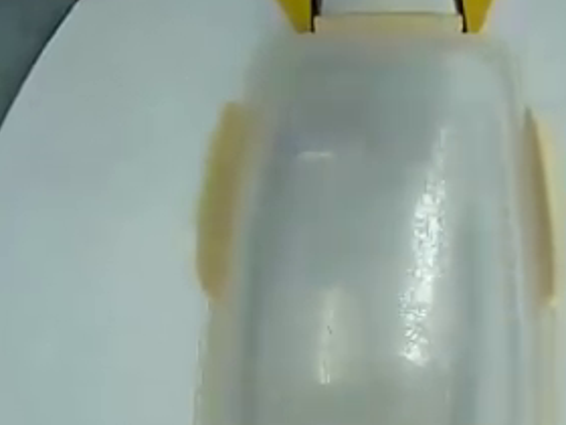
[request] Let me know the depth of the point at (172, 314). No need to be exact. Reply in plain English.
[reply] Roughly 20 cm from the viewpoint.
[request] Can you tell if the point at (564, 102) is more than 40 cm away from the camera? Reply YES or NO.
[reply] NO
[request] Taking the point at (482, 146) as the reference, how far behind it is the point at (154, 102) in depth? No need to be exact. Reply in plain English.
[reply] Around 4 cm deeper.
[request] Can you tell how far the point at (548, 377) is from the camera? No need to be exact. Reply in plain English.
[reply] Depth: 17 cm.
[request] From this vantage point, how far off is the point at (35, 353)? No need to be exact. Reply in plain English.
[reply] 20 cm.
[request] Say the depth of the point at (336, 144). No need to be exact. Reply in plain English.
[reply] Looks like 23 cm.
